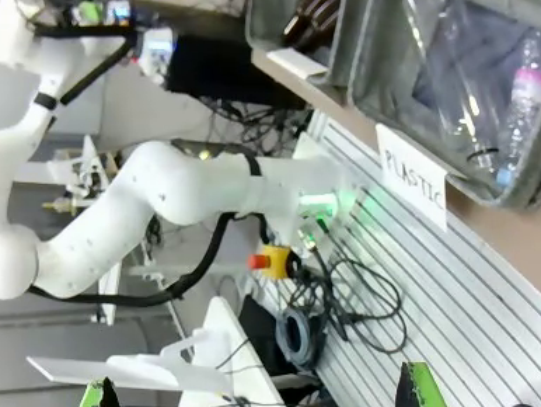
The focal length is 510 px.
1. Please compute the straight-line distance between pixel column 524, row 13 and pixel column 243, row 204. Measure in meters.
Around 0.608 meters
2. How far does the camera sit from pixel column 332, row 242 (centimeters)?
Around 105.1 centimeters
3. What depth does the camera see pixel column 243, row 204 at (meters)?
Around 0.957 meters
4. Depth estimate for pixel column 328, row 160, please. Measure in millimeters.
Around 1059 millimeters
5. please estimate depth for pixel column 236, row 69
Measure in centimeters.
Around 199.9 centimeters
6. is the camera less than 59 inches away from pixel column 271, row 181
Yes
